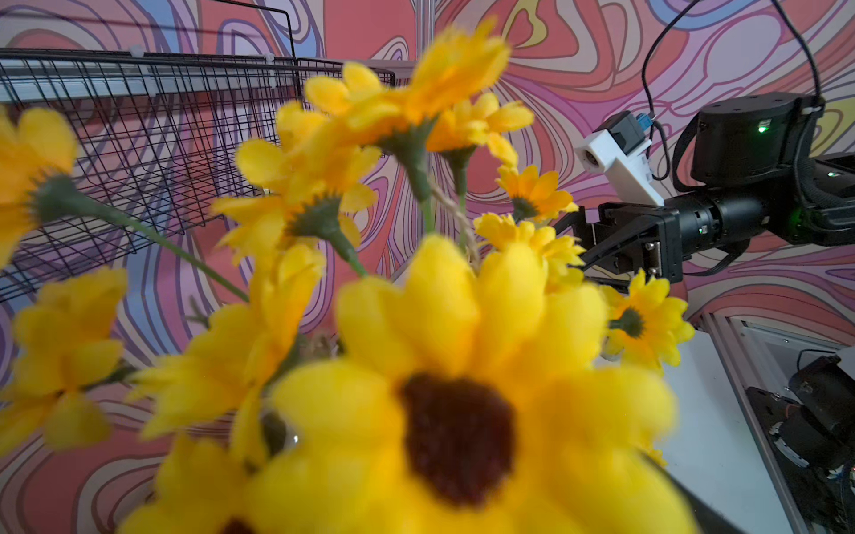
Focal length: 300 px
I need the approach-axis distance from the fingertips to the rack at (161, 114).
Answer:
286 millimetres.
Which way is the rack at (161, 114) from the gripper, left or right?
Answer:
Left.
Give the up/down error between the gripper's forward axis and the rack at (161, 114), measured in the wrist camera view.
Answer:
77 millimetres up.
